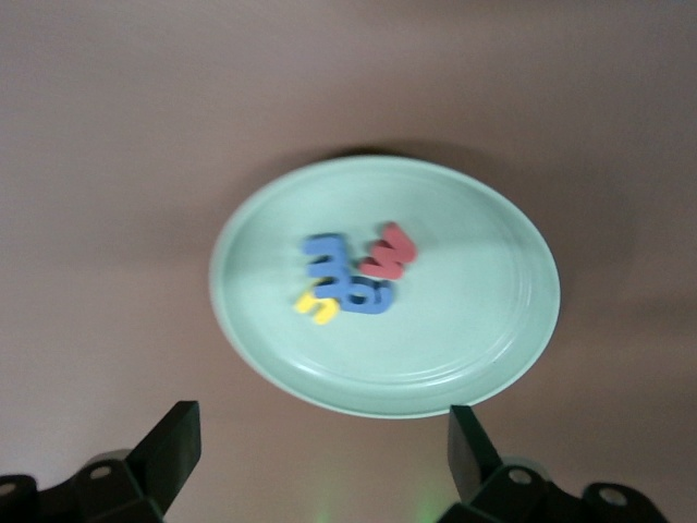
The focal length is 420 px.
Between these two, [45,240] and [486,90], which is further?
[45,240]

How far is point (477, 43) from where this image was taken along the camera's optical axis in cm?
18.5

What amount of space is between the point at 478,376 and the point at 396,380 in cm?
5.9

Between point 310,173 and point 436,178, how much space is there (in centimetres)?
6.1

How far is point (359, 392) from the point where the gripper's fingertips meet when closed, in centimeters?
15.4

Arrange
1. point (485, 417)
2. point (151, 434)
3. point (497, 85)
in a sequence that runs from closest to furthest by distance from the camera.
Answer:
point (151, 434)
point (497, 85)
point (485, 417)

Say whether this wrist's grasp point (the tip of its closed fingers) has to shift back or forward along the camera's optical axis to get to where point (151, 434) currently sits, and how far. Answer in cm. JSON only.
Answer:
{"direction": "back", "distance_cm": 4.0}

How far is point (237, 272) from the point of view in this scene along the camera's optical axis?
0.843ft

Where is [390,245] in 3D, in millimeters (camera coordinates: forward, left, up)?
(244, -22, 12)

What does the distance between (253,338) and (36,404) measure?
0.272 metres

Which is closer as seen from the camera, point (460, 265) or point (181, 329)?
point (460, 265)

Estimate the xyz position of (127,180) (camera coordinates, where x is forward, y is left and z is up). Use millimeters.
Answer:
(244, 130, 50)

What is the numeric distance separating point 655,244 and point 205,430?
38.5 centimetres

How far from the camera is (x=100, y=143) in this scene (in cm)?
23.3

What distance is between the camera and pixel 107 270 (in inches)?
11.34

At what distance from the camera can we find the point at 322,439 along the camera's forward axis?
0.383 meters

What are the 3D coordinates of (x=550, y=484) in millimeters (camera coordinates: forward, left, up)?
(104, -49, -54)

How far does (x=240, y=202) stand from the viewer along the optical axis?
9.67 inches

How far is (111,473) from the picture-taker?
0.103 metres

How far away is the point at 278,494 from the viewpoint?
455 millimetres

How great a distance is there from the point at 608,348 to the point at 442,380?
0.370ft

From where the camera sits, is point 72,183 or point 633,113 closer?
point 633,113

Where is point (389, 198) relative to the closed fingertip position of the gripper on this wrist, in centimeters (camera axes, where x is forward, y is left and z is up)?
(6.4, -3.1, 9.9)

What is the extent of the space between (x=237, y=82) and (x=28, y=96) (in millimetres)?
115

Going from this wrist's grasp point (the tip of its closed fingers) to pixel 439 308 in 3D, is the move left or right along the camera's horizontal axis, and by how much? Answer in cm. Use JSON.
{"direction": "right", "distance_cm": 6.6}

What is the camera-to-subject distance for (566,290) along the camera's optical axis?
0.259m

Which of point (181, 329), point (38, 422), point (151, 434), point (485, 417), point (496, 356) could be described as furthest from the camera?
point (38, 422)
